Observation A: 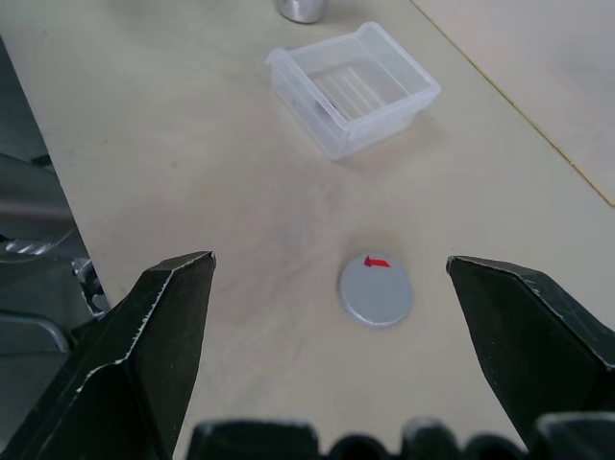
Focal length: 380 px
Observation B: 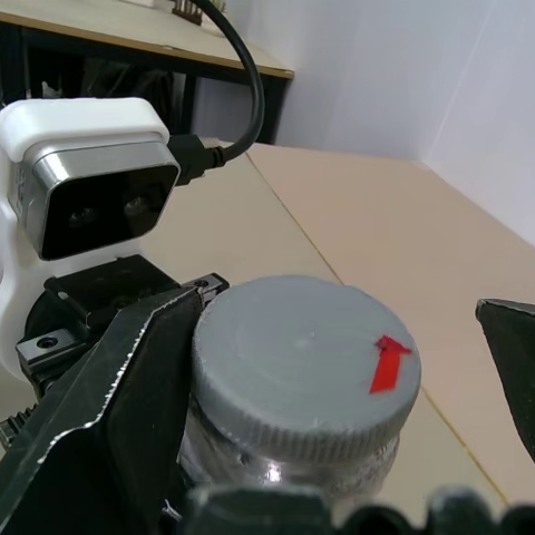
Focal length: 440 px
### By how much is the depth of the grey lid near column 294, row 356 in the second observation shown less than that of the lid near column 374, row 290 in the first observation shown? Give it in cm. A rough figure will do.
17 cm

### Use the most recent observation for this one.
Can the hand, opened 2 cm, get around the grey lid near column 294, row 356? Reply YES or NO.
NO

